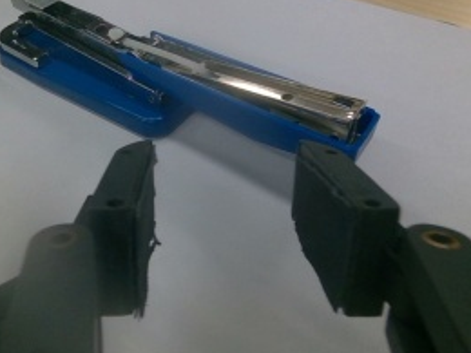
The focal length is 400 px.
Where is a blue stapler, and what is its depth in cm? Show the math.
Location: (145, 80)
Opposite edges: (162, 135), (195, 45)
Size in pixels = sqrt((195 - 162)^2 + (135 - 45)^2) = 96 px
True size ≈ 4.5 cm
Distance from the camera = focal length * true size / size in pixels = 400 * 4.5 / 96 = 18.8 cm
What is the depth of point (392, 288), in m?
0.069
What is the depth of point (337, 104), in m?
0.139
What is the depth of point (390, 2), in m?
0.309
